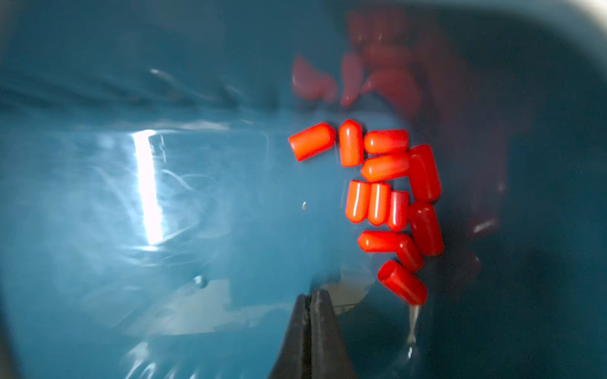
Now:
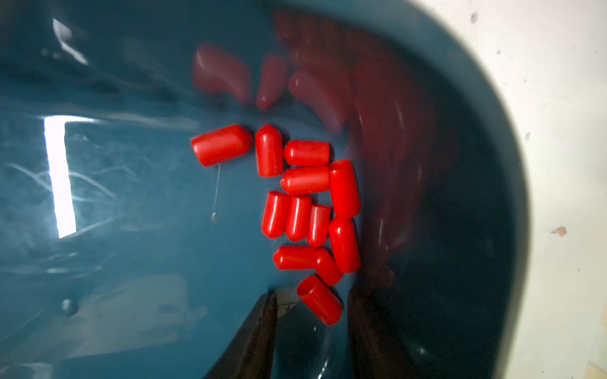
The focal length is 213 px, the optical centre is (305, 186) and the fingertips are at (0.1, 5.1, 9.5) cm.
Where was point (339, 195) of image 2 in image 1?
[419, 178]
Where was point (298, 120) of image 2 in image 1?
[374, 113]
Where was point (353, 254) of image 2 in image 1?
[436, 237]
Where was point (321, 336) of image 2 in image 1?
[406, 317]
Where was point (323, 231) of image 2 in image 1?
[403, 216]
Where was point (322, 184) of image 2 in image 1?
[402, 169]
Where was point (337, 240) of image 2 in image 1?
[419, 224]
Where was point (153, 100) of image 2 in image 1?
[246, 109]
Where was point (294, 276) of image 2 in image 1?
[376, 259]
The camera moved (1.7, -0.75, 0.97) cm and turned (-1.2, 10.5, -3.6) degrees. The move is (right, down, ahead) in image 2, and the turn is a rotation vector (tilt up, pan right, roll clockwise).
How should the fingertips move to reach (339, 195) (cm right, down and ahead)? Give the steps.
Match in image 1: (419, 178)
Lens distortion: small
Without the rotation = (419, 178) rotated by (1.2, -10.5, 3.6) degrees = (373, 180)
Parallax in x = 373 − 339 = 34 px
Pixels from centre = 373 − 305 = 68 px
Depth = (focal length × move right − pixels from centre × move ahead) ÷ parallax = (213 × 1.7 − 68 × 0.97) ÷ 34 = (362.1 − 65.96) ÷ 34 = 296.14 ÷ 34 = 8.7 cm
Right of the camera = (x − centre x) × depth ÷ focal length = (339 − 305) × 8.7 ÷ 213 = 1.4 cm
Down from the camera = (y − centre y) × depth ÷ focal length = (195 − 186) × 8.7 ÷ 213 = 0.4 cm
Offset = (right, down, depth) − fingertips = (1.4, 0.4, 8.7) − (0.1, 5.1, 9.5) = (1.3, -4.7, -0.8) cm
Would closing now pinch that exact spot? no
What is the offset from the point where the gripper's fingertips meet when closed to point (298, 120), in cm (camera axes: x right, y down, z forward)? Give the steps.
Match in image 1: (374, 113)
Lens distortion: small
Without the rotation = (374, 113) rotated by (1.2, -10.5, 3.6) degrees = (338, 114)
Parallax in x = 338 − 298 = 40 px
Pixels from centre = 338 − 305 = 33 px
Depth = (focal length × move right − pixels from centre × move ahead) ÷ parallax = (213 × 1.7 − 33 × 0.97) ÷ 40 = (362.1 − 32.01) ÷ 40 = 330.09 ÷ 40 = 8.3 cm
Right of the camera ≈ -0.3 cm
Down from the camera ≈ -2.4 cm
Offset = (right, down, depth) − fingertips = (-0.3, -2.4, 8.3) − (0.1, 5.1, 9.5) = (-0.4, -7.5, -1.2) cm
Would closing now pinch that exact spot? no
